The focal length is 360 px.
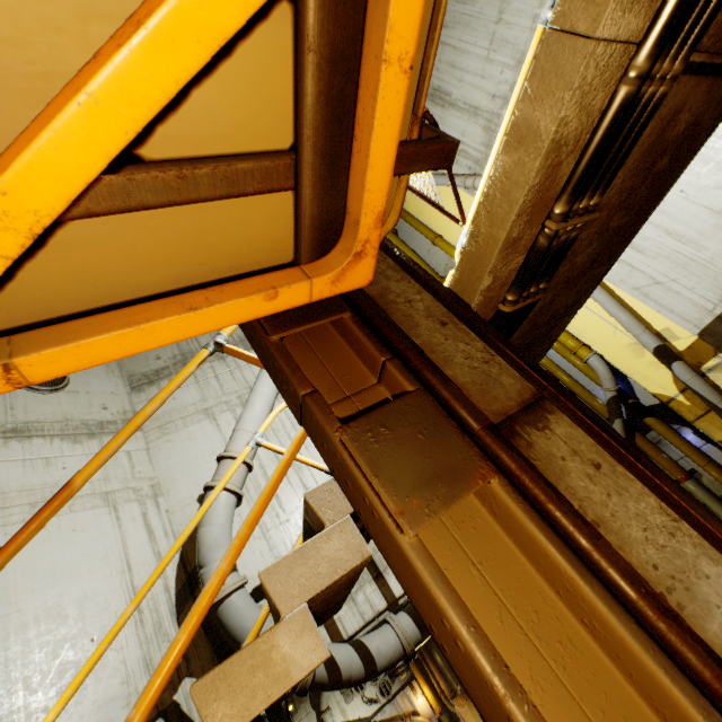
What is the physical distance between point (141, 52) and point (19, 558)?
6713 millimetres

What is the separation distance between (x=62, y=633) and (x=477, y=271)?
642 cm

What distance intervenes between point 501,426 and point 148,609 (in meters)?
6.16

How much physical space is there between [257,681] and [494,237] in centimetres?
238

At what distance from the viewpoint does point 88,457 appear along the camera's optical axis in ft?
21.0

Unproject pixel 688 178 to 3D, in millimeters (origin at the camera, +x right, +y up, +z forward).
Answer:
(4954, 2754, 5457)

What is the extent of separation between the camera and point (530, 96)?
5.13 ft

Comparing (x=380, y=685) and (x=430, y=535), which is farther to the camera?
(x=380, y=685)

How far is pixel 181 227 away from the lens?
1254 mm

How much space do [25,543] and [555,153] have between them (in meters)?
3.23

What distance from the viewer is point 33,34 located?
31.5 inches

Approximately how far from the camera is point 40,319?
3.95ft

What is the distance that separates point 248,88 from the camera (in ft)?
3.58

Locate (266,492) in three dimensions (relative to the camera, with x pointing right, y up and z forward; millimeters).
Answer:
(-562, -784, 2152)

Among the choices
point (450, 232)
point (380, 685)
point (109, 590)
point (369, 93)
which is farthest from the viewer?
point (380, 685)

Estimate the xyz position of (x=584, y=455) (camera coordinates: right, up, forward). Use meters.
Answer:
(0.99, -0.42, 1.60)

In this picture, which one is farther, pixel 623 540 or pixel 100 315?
pixel 623 540

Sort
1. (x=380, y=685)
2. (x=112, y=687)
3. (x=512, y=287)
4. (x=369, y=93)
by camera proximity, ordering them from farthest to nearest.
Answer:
(x=380, y=685) > (x=112, y=687) > (x=512, y=287) > (x=369, y=93)

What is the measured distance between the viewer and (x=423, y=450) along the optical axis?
1.40m

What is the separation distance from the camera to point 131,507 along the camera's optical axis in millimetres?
6195

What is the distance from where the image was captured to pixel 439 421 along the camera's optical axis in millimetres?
1505

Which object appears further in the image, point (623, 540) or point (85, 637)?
point (85, 637)

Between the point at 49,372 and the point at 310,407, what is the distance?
32.9 inches
